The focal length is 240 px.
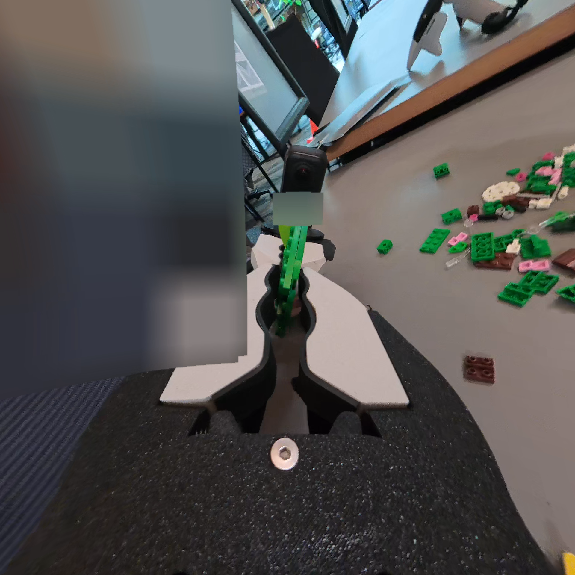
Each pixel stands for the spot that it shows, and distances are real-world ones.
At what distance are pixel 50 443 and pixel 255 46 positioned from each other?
25.73 inches

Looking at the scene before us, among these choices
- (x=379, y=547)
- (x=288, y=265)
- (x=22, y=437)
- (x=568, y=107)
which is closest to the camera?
(x=379, y=547)

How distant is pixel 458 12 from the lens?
398 millimetres

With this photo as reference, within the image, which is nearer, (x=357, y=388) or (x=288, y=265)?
(x=357, y=388)

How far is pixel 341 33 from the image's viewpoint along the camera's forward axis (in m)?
1.05

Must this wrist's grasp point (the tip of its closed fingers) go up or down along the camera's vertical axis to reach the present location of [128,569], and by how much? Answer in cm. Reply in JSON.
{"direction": "down", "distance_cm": 5.2}

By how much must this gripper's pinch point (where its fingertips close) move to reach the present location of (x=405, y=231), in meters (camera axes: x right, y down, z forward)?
(0.144, -0.058, 0.152)

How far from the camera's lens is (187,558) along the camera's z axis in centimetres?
3.7

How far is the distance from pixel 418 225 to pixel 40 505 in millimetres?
396

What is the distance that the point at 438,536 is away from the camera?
4.0cm

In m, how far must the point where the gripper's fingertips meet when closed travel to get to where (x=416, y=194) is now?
0.28

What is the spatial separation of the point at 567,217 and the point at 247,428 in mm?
336

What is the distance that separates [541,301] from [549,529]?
0.446 feet

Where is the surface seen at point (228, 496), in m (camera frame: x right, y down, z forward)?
(-0.011, 0.038, 0.043)

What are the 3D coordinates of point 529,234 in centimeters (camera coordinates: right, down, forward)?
(20.8, -4.5, 20.8)

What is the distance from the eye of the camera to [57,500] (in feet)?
0.15

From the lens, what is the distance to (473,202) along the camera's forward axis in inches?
10.41

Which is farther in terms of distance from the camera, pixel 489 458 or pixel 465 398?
pixel 465 398

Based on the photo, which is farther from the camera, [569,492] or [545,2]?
[545,2]

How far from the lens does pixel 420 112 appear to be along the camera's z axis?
1.362ft

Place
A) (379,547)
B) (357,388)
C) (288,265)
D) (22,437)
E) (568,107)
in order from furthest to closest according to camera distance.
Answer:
(568,107) → (22,437) → (288,265) → (357,388) → (379,547)

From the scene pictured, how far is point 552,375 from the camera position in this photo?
0.15m

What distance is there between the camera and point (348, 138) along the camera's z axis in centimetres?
47.3

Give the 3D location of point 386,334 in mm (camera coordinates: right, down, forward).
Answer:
(34, 16, 84)

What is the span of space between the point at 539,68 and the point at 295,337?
1.657 feet

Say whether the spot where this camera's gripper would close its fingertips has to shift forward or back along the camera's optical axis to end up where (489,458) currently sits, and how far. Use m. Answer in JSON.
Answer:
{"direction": "back", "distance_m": 0.090}

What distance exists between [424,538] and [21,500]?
223mm
